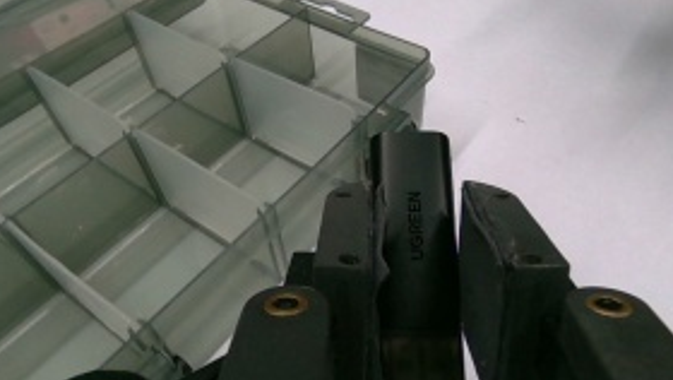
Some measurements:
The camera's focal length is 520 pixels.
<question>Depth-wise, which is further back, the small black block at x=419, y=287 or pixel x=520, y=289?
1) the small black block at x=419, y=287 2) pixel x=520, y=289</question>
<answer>1) the small black block at x=419, y=287</answer>
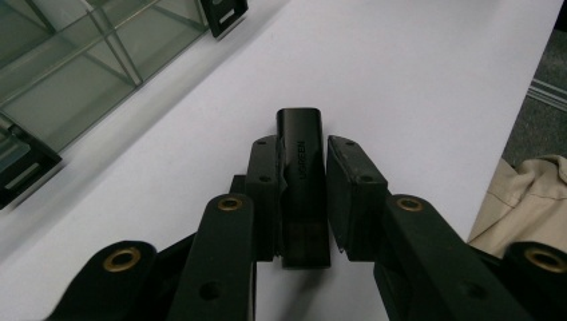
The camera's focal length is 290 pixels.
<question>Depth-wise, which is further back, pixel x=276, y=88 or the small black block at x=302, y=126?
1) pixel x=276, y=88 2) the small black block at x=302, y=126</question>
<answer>1) pixel x=276, y=88</answer>
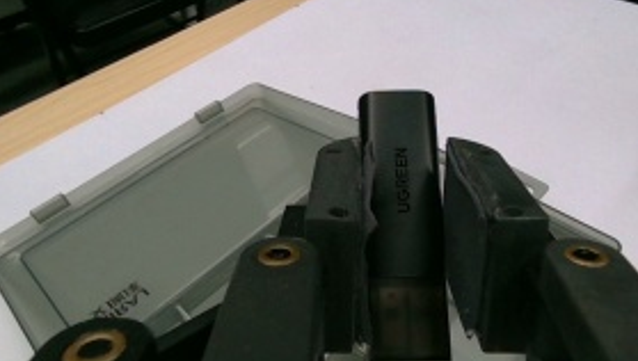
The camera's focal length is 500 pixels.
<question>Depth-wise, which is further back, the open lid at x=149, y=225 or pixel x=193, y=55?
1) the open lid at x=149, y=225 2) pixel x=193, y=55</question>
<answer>2) pixel x=193, y=55</answer>
